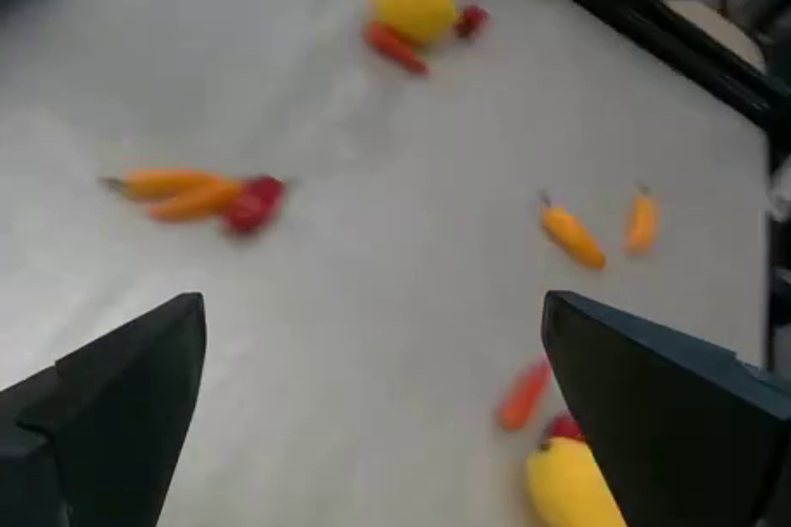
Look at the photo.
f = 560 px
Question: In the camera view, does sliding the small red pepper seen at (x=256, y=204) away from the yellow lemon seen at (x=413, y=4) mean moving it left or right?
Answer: Left.

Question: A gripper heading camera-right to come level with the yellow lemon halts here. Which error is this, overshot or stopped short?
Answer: Stopped short.

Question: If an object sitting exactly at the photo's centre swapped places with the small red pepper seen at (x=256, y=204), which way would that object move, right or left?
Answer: Left.

